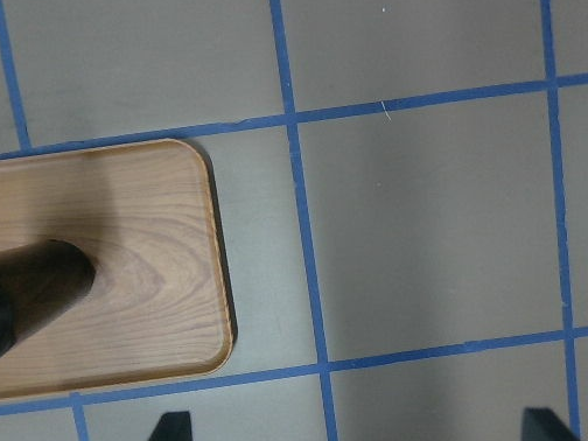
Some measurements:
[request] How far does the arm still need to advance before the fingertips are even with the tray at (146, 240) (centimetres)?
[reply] 35.0 centimetres.
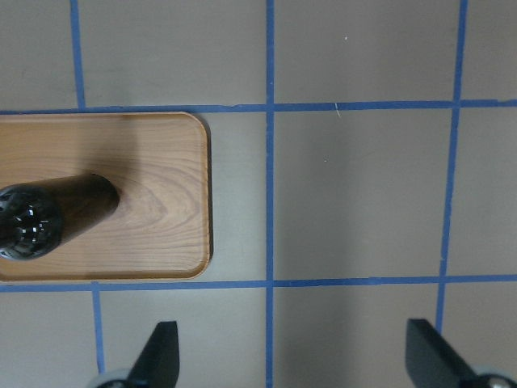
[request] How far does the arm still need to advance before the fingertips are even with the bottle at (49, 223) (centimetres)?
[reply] 18.5 centimetres.
